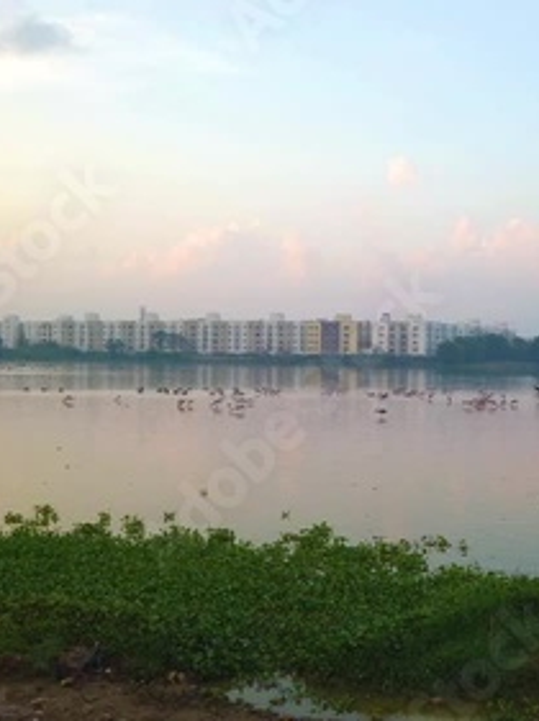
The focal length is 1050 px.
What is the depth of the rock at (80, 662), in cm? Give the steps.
Endpoints: (57, 660), (96, 660)
True size: about 28.0 cm
Apparent size = 96 - 57 = 39 px
Distance = focal length * true size / apparent size = 1050 * 28.0 / 39 = 753.8 cm
